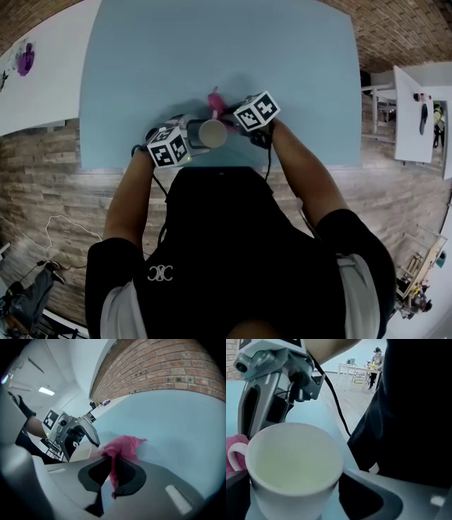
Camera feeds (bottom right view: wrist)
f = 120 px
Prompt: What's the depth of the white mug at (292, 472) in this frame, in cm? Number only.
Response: 9.3

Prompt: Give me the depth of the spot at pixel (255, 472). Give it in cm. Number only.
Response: 7.7

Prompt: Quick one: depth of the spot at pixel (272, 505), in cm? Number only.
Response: 9.1

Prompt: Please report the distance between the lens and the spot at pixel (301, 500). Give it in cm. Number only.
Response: 8.5

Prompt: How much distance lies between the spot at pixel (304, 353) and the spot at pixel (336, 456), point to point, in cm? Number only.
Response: 12.1

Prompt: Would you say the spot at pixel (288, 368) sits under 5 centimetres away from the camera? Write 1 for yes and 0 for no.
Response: 0

